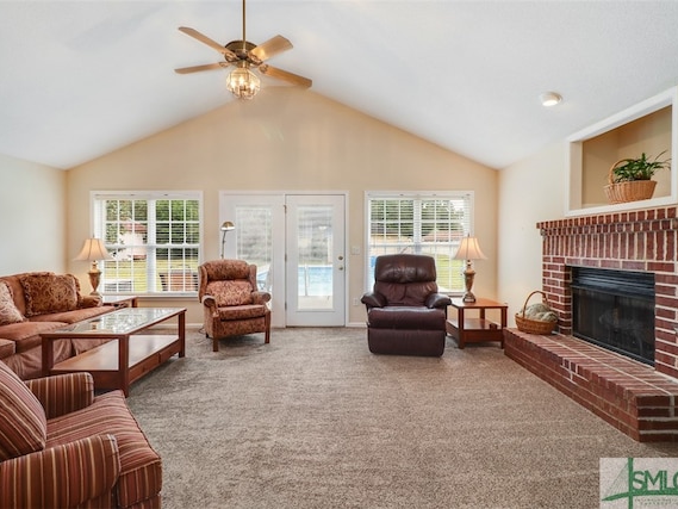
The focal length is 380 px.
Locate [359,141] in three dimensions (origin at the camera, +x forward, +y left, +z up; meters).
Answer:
(5.43, -0.29, 1.60)

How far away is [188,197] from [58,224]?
1.75 metres

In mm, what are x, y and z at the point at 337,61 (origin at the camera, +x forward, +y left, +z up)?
(4145, 12, 2081)

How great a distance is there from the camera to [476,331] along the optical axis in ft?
14.3

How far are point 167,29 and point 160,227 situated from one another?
2792 millimetres

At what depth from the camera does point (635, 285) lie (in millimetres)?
3008

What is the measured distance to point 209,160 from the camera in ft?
17.8

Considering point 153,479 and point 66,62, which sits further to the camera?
point 66,62

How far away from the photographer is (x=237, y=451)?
2.17 m

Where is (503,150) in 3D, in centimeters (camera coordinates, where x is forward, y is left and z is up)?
(474, -203, 128)

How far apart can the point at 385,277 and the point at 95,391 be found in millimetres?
3115

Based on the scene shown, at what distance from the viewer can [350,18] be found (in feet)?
10.7

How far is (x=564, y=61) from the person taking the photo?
285cm

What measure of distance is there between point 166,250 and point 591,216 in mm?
5147

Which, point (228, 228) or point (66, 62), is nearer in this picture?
point (66, 62)

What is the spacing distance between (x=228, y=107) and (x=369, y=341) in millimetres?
3759

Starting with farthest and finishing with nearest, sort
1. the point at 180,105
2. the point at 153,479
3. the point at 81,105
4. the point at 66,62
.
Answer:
the point at 180,105 > the point at 81,105 > the point at 66,62 > the point at 153,479

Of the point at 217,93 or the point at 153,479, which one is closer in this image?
the point at 153,479

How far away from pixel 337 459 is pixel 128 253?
4.64 metres

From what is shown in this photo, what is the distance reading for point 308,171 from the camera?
5.42 m

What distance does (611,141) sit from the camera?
12.5 ft

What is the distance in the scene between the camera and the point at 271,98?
5.38 m

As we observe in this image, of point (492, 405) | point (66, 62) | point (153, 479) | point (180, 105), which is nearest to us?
point (153, 479)
